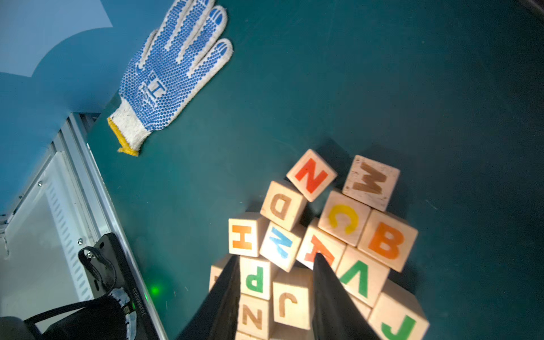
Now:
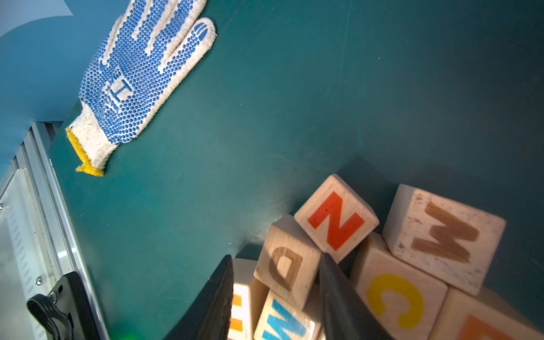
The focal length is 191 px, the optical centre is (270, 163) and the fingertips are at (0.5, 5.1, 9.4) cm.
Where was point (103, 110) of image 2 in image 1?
[141, 104]
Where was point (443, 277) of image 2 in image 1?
[368, 203]
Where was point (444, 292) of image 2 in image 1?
[369, 211]
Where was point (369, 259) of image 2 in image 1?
[330, 197]
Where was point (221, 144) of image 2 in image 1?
[235, 132]
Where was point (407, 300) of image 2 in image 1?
[349, 218]
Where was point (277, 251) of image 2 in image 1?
[276, 196]
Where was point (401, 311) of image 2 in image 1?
[346, 224]
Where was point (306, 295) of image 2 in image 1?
[293, 221]
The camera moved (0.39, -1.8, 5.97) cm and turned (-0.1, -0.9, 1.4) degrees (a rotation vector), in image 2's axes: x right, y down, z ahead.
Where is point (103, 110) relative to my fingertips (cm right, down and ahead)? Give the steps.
Same point in image 1: (141, 104)
Lens distortion: small
Without the rotation = (141, 104) rotated by (0.1, 0.9, -1.4) degrees = (144, 107)
Disparity in x = 144 - 103 = 41 px
Pixels from centre = 144 - 270 = -126 px
Depth = (focal length × move right - pixels from centre × move ahead) / disparity = (191 × 0.39 - (-126) × 5.97) / 41 = (74.49 - (-752.22)) / 41 = 826.71 / 41 = 20.2 cm
Right of the camera ≈ -17.7 cm
Down from the camera ≈ -5.1 cm
Offset = (right, down, depth) - fingertips = (-17.7, -5.1, 20.2) - (0.5, 5.1, 9.4) = (-18.2, -10.2, 10.8) cm
Between the fingers? no
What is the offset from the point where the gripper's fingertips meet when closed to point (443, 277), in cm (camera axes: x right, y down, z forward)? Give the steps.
Same point in image 1: (368, 203)
Lens distortion: small
Without the rotation = (368, 203) rotated by (0.1, 0.9, -1.4) degrees = (373, 201)
Disparity in y = 201 - 277 = -76 px
Pixels from centre = 201 - 163 = 38 px
Depth = (focal length × move down - pixels from centre × move ahead) / disparity = (191 × (-1.8) - 38 × 5.97) / (-76) = (-343.8 - 226.86) / (-76) = -570.66 / (-76) = 7.5 cm
Right of the camera ≈ 6.8 cm
Down from the camera ≈ 4.2 cm
Offset = (right, down, depth) - fingertips = (6.8, 4.2, 7.5) - (0.5, 5.1, 9.4) = (6.3, -0.9, -1.9) cm
Between the fingers? no
